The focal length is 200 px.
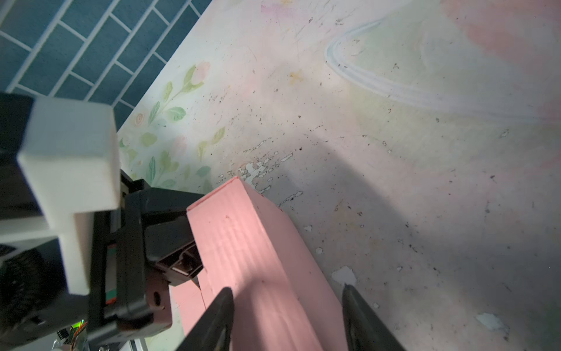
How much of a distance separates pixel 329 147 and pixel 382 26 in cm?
15.2

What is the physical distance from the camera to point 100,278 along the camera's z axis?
106mm

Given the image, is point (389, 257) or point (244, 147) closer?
point (389, 257)

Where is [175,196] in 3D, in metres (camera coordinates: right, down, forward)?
(-0.078, 0.009, 0.140)

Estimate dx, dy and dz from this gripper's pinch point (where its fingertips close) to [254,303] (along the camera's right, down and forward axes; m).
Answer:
(-0.014, 0.003, 0.001)

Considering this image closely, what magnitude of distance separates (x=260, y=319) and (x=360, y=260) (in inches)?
4.86

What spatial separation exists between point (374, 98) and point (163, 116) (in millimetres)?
357

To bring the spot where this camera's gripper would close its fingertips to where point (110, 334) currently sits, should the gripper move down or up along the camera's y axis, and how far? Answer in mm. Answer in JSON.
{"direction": "down", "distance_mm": 18}

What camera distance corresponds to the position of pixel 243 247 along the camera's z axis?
0.355ft

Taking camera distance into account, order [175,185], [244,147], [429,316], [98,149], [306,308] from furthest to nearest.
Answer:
[175,185]
[244,147]
[429,316]
[306,308]
[98,149]

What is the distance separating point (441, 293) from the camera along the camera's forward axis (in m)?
0.157

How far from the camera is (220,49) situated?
34.6 cm

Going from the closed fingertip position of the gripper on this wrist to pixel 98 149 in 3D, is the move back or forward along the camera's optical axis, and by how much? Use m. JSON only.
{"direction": "back", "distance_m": 0.026}

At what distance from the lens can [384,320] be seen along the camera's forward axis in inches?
6.56

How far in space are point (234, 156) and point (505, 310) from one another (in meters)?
0.290

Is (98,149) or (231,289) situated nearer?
(98,149)

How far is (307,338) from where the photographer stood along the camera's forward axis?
0.086m

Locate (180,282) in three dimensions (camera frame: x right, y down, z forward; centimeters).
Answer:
(-7.8, 6.9, 14.7)

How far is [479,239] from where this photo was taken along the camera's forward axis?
156mm

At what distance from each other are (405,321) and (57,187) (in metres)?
0.224

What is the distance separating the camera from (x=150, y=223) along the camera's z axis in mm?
132

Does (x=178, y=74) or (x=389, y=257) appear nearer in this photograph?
(x=389, y=257)

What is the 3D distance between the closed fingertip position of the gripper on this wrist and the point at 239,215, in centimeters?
4.7

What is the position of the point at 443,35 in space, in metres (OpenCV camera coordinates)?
(0.164, -0.144, 0.205)

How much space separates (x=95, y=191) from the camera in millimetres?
72

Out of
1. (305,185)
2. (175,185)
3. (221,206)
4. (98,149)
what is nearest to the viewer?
(98,149)

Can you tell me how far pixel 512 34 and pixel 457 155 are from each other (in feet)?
0.391
